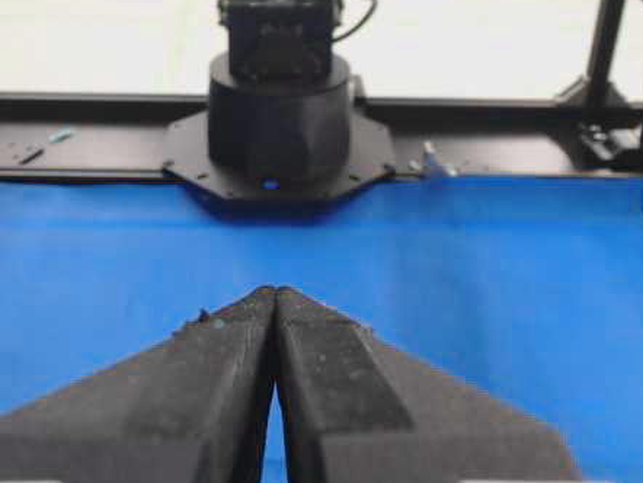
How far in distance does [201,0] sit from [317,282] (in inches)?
98.43

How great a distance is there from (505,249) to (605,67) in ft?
0.97

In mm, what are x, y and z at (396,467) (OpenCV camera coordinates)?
(7, 22, 89)

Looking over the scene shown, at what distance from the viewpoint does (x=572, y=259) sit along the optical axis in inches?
28.52

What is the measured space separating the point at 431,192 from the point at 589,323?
0.611ft

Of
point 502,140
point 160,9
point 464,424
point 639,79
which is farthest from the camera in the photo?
point 160,9

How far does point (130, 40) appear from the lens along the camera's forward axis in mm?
2681

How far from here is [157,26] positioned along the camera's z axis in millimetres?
2777

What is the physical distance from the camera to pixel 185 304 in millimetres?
649

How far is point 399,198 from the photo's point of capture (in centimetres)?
77.6

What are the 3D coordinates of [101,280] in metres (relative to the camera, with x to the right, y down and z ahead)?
(-0.162, 0.028, 0.672)

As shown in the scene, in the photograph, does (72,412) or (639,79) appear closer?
(72,412)

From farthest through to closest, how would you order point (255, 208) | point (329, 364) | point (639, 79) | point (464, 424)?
point (639, 79)
point (255, 208)
point (329, 364)
point (464, 424)

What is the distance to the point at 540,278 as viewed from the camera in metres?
0.70

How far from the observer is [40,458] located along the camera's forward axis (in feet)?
0.29

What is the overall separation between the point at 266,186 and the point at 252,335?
0.63 metres

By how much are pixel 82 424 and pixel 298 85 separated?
676 mm

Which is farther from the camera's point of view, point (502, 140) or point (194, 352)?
point (502, 140)

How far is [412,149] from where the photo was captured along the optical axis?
88.5cm

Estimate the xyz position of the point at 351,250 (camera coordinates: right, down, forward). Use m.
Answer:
(0.023, 0.007, 0.721)

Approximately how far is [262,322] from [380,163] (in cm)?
66.2

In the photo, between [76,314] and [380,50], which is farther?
[380,50]

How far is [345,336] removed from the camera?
0.13 m
